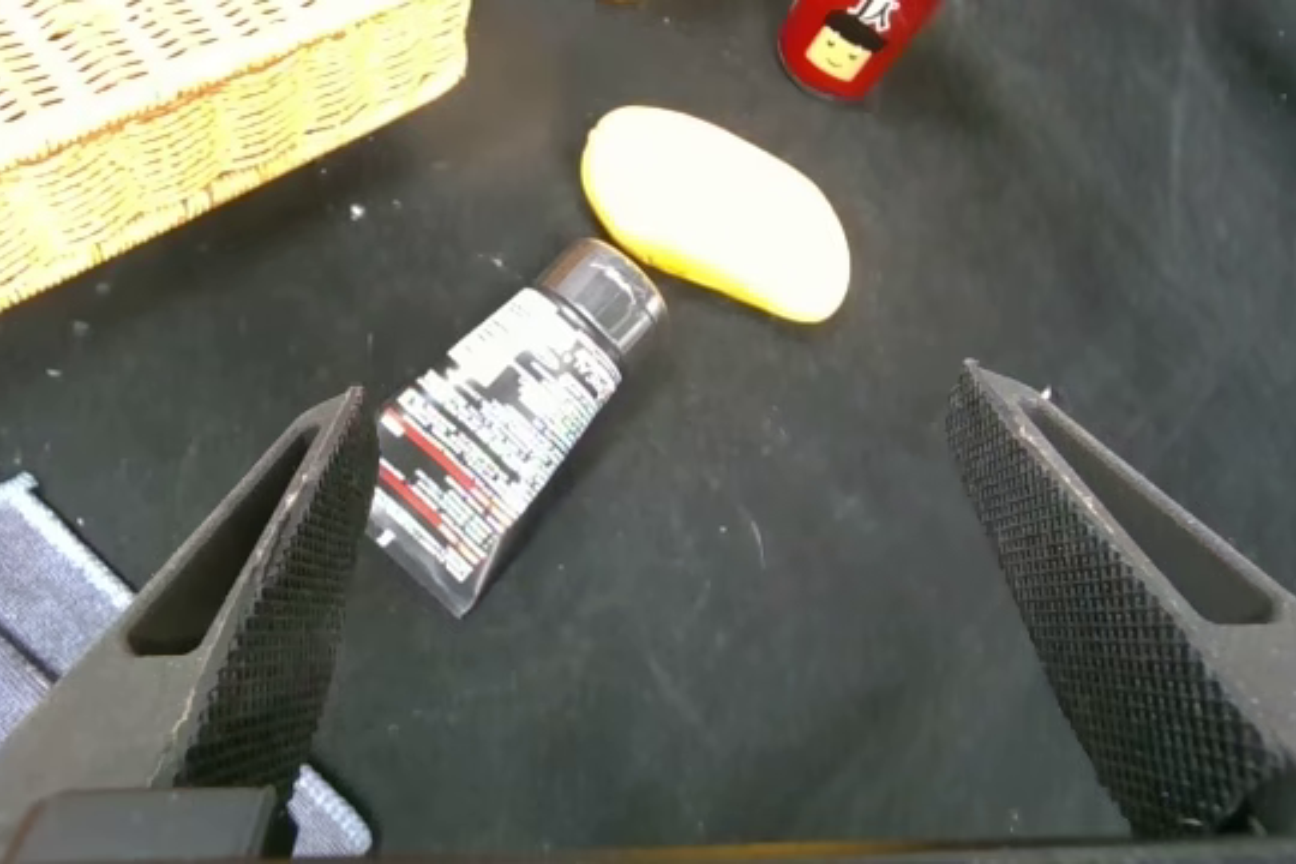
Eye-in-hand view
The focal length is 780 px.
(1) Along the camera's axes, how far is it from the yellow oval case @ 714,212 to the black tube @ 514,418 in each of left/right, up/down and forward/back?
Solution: 7.3 cm left, 8.0 cm down and 3.8 cm back
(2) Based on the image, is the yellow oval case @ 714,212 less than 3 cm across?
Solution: no
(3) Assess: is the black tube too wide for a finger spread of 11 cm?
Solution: no
